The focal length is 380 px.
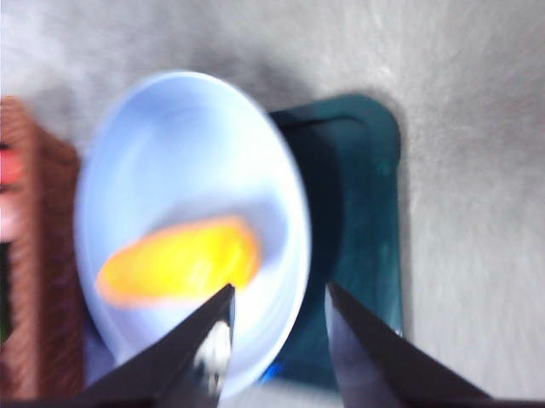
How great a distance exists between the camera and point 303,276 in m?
0.20

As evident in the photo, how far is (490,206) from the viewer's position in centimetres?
17.7

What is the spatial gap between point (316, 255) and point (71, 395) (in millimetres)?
252

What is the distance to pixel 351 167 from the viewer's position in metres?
0.21

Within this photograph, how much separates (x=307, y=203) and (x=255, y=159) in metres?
0.04

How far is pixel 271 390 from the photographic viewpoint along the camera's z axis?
0.24 m

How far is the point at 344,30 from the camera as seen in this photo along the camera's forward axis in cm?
21.5

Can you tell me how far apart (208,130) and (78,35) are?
20.6 centimetres

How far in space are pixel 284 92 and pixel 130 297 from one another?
6.42 inches

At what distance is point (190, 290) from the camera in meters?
0.21

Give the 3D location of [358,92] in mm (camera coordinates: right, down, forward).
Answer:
(44, -61, 210)

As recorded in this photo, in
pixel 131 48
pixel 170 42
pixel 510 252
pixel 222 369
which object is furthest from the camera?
pixel 131 48

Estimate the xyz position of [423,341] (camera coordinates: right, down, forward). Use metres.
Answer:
(0.072, 0.069, 0.193)

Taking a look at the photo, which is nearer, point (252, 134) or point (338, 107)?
point (338, 107)

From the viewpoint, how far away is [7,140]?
1.154 ft

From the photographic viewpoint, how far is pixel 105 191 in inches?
11.61

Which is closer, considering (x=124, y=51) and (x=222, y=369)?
(x=222, y=369)
